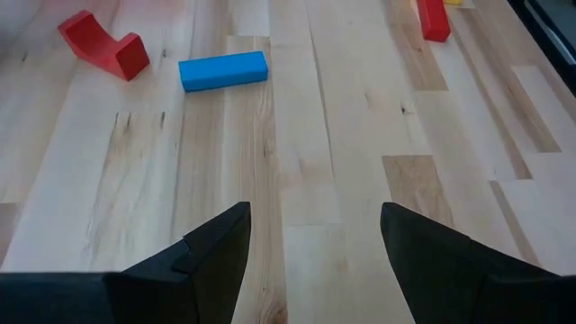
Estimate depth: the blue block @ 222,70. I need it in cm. 25.4 cm.
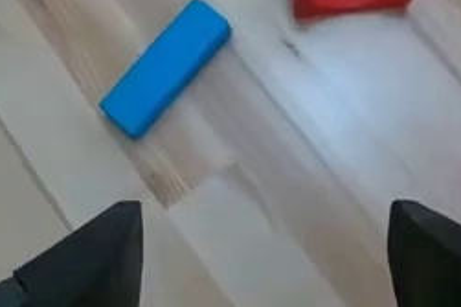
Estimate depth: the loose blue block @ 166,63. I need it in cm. 30.2 cm.
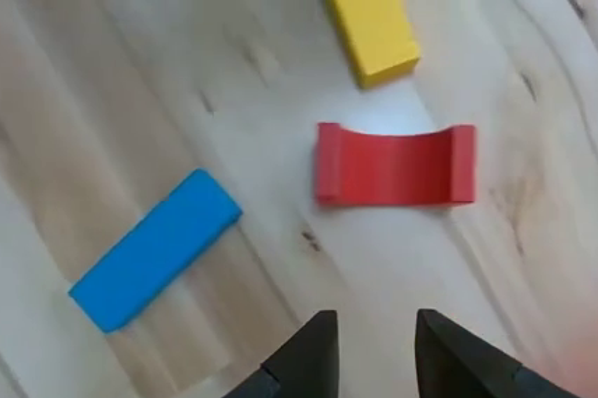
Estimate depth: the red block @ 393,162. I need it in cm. 19.0 cm.
